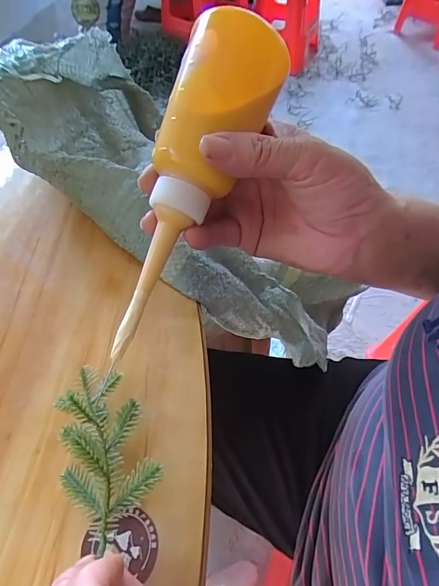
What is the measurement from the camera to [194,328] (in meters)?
0.243

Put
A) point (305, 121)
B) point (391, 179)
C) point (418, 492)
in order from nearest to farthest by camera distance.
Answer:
point (418, 492) < point (391, 179) < point (305, 121)

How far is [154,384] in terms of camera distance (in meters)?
0.225

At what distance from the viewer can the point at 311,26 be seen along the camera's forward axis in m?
2.215

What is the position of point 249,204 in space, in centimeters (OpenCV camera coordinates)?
(1.8, -5.4, 23.7)

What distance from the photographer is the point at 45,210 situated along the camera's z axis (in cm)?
30.5

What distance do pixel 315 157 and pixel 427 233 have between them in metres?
0.093

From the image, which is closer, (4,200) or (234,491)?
(4,200)

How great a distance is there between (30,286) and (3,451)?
0.359 ft

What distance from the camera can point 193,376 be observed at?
22.5 centimetres

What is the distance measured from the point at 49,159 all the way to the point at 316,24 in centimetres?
256.3

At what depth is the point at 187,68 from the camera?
0.184 m

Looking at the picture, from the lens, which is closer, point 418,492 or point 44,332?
point 418,492

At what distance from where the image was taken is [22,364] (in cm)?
23.1

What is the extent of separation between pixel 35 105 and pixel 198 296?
0.254 metres

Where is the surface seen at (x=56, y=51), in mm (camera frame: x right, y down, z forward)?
(-130, -192, 302)

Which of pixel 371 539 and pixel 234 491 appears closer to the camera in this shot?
pixel 371 539

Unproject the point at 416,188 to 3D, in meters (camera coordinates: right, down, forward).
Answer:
(0.801, -0.424, 1.580)

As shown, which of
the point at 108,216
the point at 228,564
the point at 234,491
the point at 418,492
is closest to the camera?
the point at 418,492

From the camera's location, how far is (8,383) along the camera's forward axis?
224mm

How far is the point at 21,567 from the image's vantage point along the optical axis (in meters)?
0.174

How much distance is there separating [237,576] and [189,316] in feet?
2.283

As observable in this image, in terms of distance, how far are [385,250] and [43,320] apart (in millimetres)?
215
